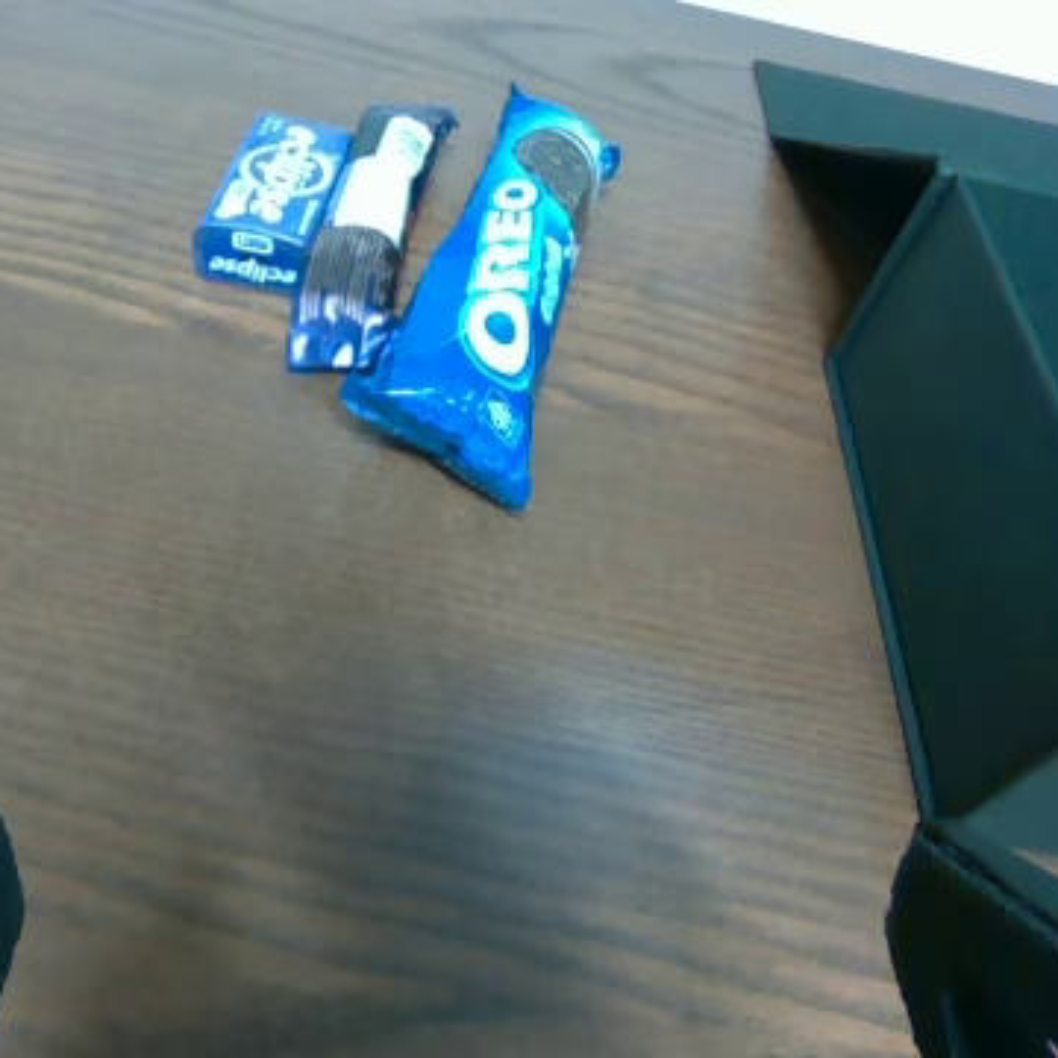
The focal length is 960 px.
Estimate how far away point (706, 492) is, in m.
0.299
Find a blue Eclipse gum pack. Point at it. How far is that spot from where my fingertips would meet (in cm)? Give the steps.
Where the fingertips would meet: pixel (439, 868), depth ≈ 9.5 cm
Blue Eclipse gum pack: pixel (260, 221), depth ≈ 30.9 cm
Ahead = object depth - fingertip depth = 30.9 - 9.5 = 21.4 cm
Right of the fingertips ≈ -6.0 cm
Down from the fingertips ≈ -13.4 cm
Straight-line distance = √(ahead² + right² + down²) = √(21.4² + (-6.0)² + (-13.4)²) = 26.0 cm
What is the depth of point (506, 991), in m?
0.200
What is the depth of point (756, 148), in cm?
44.1
